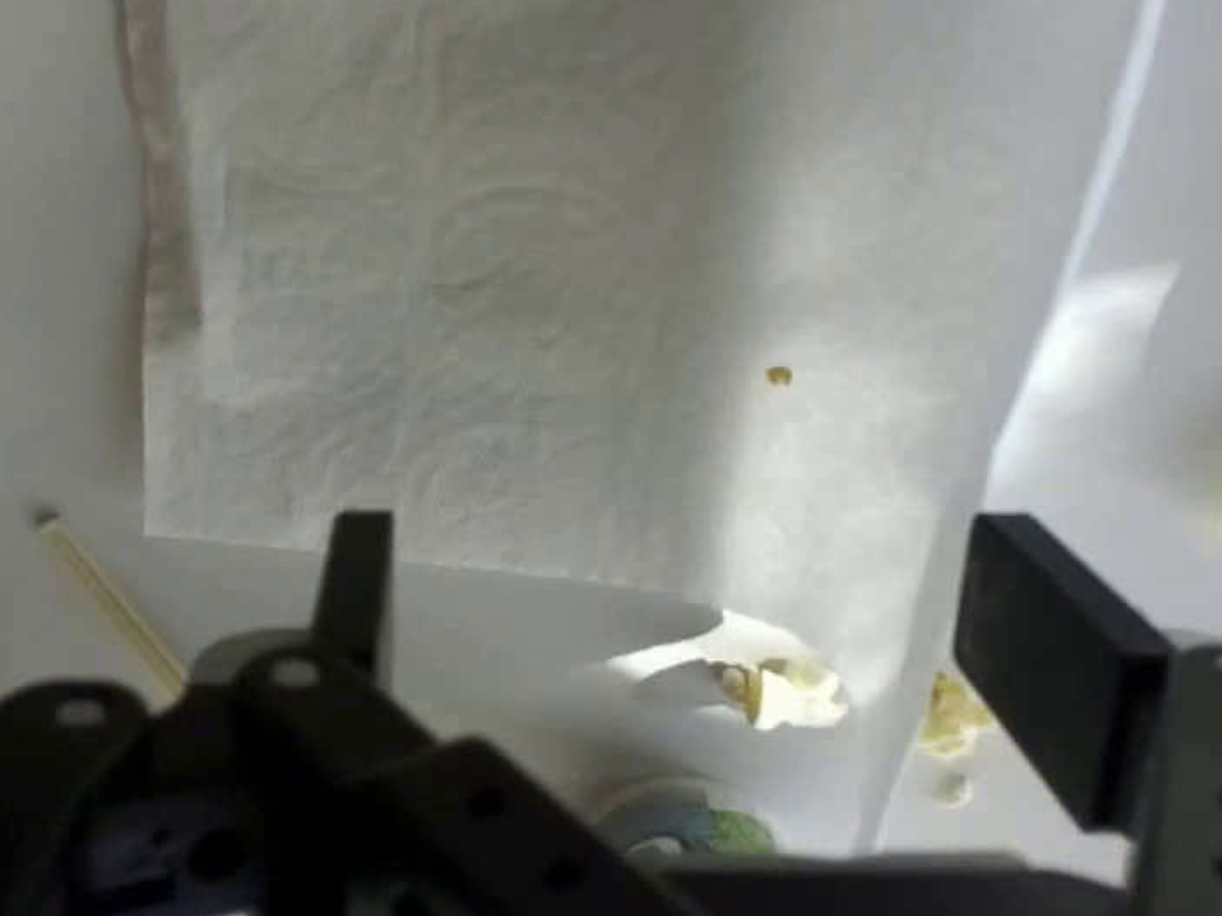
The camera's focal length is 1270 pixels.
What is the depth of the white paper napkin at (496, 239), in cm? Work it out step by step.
Real size ≈ 19.9 cm
Opposite edges: (150, 239), (1073, 239)
Size in pixels = 1073 - 150 = 923 px
Distance = focal length * real size / size in pixels = 1270 * 19.9 / 923 = 27.4 cm
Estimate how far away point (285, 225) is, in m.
0.289
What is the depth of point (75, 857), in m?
0.096
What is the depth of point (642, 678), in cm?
33.2
